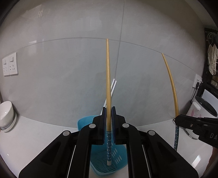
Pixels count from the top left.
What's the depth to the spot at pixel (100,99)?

The camera is separated from the spot at pixel (100,99) by 27.0 centimetres.

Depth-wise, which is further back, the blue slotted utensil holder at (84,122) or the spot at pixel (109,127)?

Ranking the blue slotted utensil holder at (84,122) and the spot at pixel (109,127) by depth, the farther comes out as the blue slotted utensil holder at (84,122).

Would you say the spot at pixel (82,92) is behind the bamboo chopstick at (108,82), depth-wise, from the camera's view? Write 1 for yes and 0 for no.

1

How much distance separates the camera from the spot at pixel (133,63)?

In camera coordinates, the spot at pixel (133,63) has a depth of 23.1 centimetres.

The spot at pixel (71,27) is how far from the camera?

The spot at pixel (71,27) appears at a camera distance of 16.4 centimetres.

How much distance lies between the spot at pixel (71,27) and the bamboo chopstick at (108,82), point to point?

distance from the spot at pixel (71,27) to the bamboo chopstick at (108,82) is roughly 18.8 centimetres

